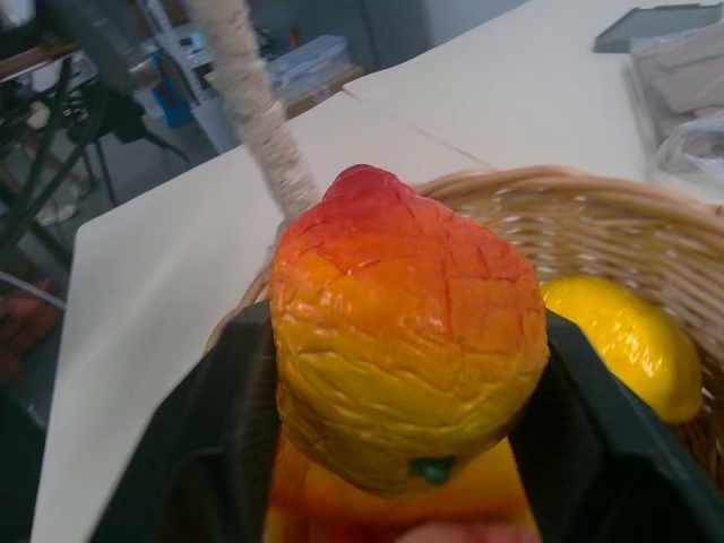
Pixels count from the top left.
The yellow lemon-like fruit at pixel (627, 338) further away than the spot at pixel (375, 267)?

yes

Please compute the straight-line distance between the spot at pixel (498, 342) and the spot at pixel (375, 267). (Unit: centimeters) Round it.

around 2 cm

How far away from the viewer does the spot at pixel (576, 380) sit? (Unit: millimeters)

around 64 mm

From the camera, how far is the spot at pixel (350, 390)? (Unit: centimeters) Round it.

around 6 cm

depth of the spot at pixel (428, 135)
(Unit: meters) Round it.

around 0.47 m

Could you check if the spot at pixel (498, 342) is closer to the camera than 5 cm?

no

